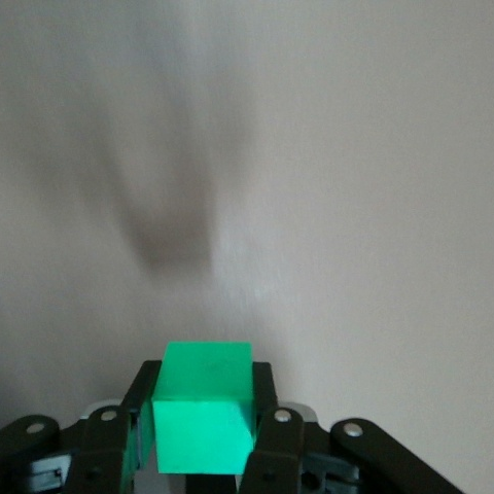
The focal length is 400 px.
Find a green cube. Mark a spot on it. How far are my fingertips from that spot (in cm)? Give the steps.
Where the fingertips would meet: pixel (206, 402), depth ~ 16.4 cm
Green cube: pixel (204, 388), depth ~ 13.2 cm
Forward = object depth - fingertip depth = 13.2 - 16.4 = -3.2 cm
Right of the fingertips ~ 0.1 cm
Down from the fingertips ~ -1.7 cm
Distance = sqrt(forward**2 + right**2 + down**2) = sqrt((-3.2)**2 + 0.1**2 + (-1.7)**2) = 3.6 cm
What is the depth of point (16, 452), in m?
0.099
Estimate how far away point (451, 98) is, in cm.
21.8
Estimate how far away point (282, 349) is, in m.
0.265
